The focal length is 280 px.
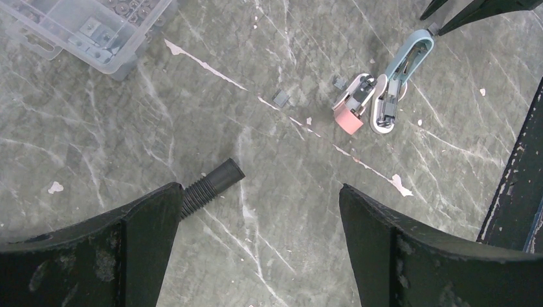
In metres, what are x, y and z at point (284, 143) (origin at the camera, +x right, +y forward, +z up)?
(0.014, 0.307, 0.011)

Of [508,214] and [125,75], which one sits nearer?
[125,75]

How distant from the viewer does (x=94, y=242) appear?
0.075 metres

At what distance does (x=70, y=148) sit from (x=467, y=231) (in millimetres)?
452

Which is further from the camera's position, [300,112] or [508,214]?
[508,214]

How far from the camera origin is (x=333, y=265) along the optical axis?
0.994 feet

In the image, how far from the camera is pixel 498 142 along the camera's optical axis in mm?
360

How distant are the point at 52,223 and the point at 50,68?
0.150 m

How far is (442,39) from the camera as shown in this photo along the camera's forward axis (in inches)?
14.21

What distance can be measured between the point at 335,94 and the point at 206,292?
254mm

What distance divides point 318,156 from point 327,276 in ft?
0.429

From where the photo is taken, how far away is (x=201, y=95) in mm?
295

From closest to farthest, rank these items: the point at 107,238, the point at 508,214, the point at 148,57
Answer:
the point at 107,238, the point at 148,57, the point at 508,214

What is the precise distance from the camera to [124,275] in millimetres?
90

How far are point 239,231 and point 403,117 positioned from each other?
9.24 inches

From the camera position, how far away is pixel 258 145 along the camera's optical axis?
30.1 cm

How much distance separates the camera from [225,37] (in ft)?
1.006

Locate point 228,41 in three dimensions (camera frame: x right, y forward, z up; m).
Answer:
(-0.047, 0.307, 0.124)

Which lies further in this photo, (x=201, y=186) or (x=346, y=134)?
(x=346, y=134)

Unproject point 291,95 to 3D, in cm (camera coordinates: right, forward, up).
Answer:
(2.2, 31.4, 6.4)

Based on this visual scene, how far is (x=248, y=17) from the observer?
31.4 cm

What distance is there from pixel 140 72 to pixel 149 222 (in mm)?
225

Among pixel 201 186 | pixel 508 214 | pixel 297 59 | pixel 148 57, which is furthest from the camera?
pixel 508 214
